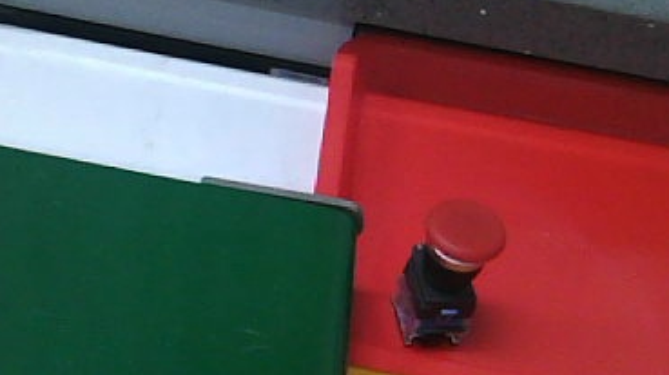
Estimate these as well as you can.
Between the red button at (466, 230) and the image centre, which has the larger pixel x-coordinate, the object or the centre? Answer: the object
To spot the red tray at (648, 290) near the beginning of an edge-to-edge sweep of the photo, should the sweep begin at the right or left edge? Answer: right
